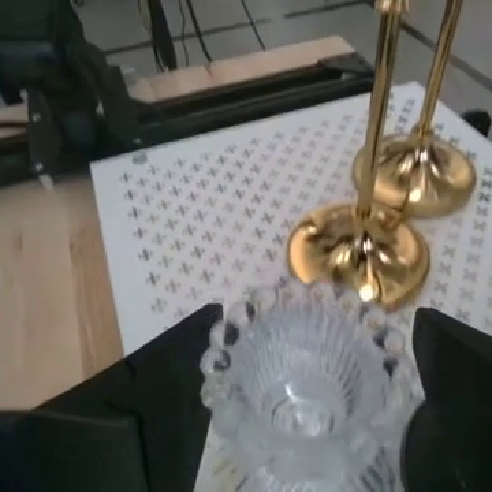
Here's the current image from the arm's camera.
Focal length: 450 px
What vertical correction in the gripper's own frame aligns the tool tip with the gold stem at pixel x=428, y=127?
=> up by 35 millimetres
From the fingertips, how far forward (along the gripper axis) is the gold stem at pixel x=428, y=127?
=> around 142 millimetres
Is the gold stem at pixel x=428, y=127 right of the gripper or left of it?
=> right
